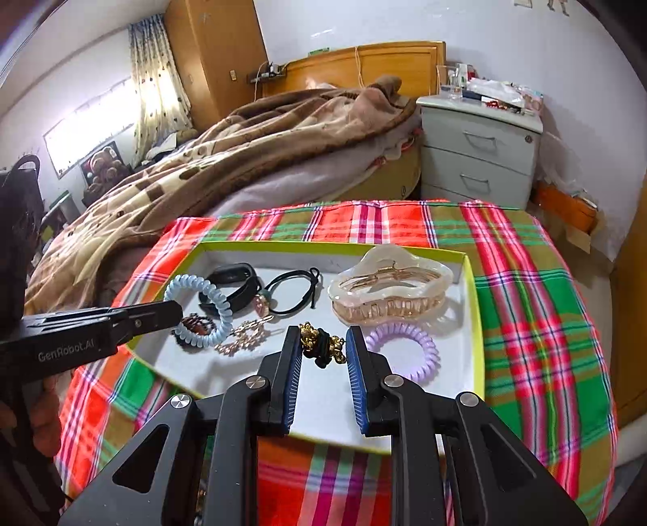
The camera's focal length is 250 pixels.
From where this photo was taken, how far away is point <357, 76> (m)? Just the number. 1.016
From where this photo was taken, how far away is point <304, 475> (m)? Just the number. 0.116
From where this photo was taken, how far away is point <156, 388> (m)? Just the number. 0.172
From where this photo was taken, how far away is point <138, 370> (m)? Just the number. 0.186
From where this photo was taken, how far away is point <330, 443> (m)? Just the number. 0.108
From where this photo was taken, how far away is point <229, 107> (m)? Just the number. 1.505
